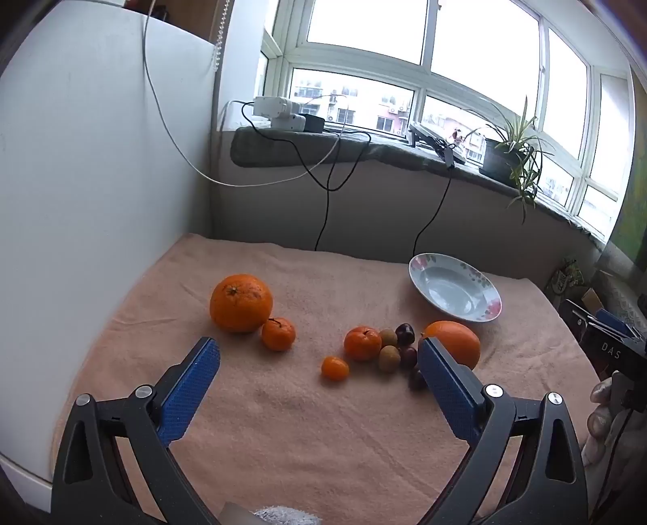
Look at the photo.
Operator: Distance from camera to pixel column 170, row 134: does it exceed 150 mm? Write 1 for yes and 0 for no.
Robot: 1
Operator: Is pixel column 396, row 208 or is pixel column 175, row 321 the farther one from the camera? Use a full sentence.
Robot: Measured from the camera, the farther of pixel column 396, row 208 and pixel column 175, row 321 is pixel column 396, row 208.
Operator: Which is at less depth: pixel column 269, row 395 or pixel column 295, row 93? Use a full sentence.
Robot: Depth-wise, of pixel column 269, row 395 and pixel column 295, row 93, the nearer is pixel column 269, row 395.
